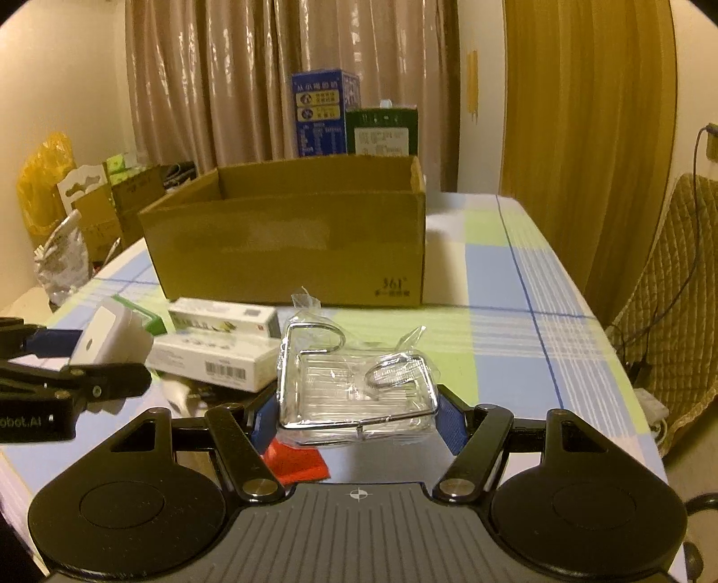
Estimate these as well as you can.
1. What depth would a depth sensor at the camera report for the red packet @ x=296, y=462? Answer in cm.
20.5 centimeters
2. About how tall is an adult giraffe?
An adult giraffe is usually about 4.3 to 5.5 metres tall.
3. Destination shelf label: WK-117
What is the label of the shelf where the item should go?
WK-117
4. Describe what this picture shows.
A robot gripper holds a clear-wrapped item with a shiny metal frame above a table that has boxes and other items on it.
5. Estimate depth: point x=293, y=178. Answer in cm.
49.1 centimeters
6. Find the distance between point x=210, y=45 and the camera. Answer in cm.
117.0 centimeters
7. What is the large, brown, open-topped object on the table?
A cardboard box
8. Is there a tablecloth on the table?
Yes, there is.
